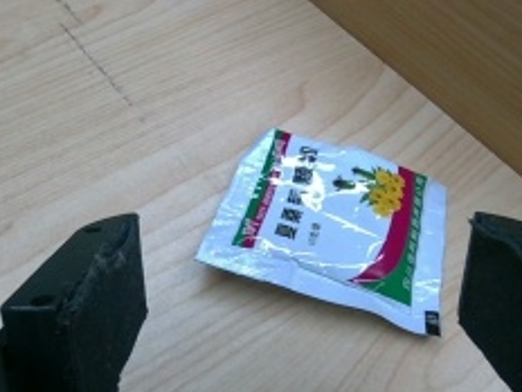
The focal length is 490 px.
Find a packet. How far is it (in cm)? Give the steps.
Position in the image: (327, 226)
Edge pixels: (227, 188), (441, 259)
Span in the image = √((441 - 227)² + (259 - 188)²) = 225 px
Real span ≈ 8.1 cm
Depth = focal length · real span / span in the image = 490 · 8.1 / 225 = 17.6 cm
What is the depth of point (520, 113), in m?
0.19
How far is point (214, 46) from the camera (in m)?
0.23
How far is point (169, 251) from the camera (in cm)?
17.1
